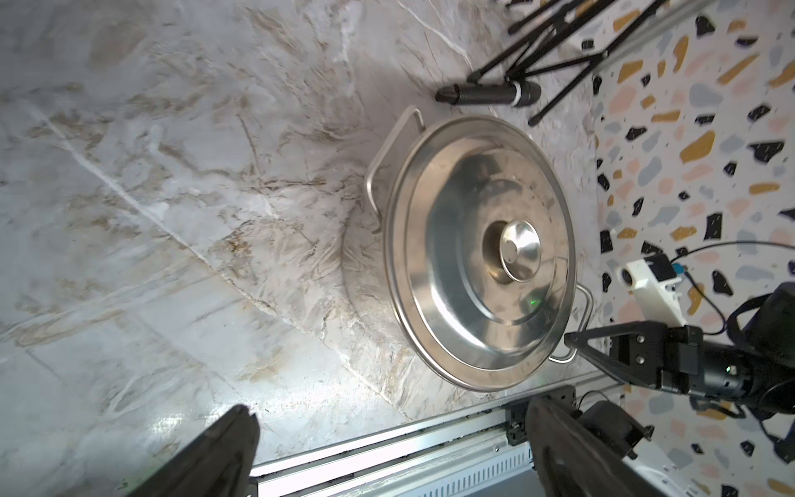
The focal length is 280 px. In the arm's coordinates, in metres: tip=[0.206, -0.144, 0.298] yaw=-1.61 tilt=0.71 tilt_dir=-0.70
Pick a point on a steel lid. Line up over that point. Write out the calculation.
Steel lid: pixel (478, 233)
Going straight down, the gripper lands at: (285, 318)
Gap right in the picture: about 0.146 m
Gap up in the picture: about 0.084 m
Picture right, in the arm's axes = (cos(yaw), sin(yaw)) = (cos(-1.61), sin(-1.61)) = (-0.039, -0.999)
Picture up, in the arm's axes = (-sin(yaw), cos(yaw)) = (0.999, -0.039)
Move = gap right * picture right + gap up * picture up = 0.146 * (-0.039, -0.999) + 0.084 * (0.999, -0.039) = (0.078, -0.149) m
New position = tip + move = (0.206, -0.144) + (0.078, -0.149) = (0.284, -0.293) m
Distance to move = sqrt(0.078^2 + (-0.149)^2) = 0.168 m
Lined up to begin with (within 0.02 m)? 0.168 >= 0.02, so no
